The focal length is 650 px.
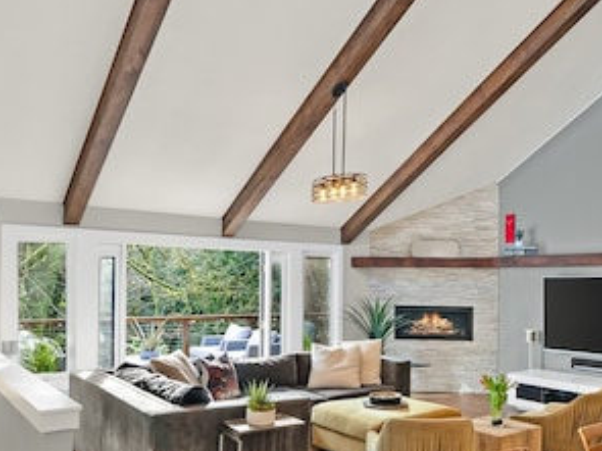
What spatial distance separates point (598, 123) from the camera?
7.06m

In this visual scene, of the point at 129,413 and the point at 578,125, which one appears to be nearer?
the point at 129,413

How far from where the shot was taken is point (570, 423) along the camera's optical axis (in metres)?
4.47

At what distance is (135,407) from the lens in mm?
4362

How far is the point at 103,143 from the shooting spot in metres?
5.59

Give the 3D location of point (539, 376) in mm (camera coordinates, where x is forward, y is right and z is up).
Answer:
(6992, 2699, -1704)

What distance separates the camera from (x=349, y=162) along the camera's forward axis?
6.90m

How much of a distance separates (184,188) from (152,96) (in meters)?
1.47

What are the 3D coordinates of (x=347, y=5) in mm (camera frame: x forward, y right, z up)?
(5001, 373, 1622)

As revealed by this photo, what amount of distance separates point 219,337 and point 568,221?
4.94 meters

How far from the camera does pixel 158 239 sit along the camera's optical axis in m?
7.13

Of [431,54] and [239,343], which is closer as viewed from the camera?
[431,54]

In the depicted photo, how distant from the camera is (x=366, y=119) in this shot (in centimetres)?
629

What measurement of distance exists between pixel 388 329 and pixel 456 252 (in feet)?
4.37

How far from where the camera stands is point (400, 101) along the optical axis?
20.3 feet

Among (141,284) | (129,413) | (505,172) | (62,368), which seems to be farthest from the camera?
(141,284)

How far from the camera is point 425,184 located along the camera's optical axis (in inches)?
306

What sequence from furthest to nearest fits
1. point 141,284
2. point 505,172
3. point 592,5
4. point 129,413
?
point 141,284 → point 505,172 → point 592,5 → point 129,413

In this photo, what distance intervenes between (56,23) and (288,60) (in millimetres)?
1683

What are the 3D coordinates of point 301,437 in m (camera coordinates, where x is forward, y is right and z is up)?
(4.57, 0.01, -1.51)

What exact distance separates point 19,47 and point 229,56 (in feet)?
4.67

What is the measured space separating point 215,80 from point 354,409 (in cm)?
293

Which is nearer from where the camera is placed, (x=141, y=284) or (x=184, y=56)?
(x=184, y=56)
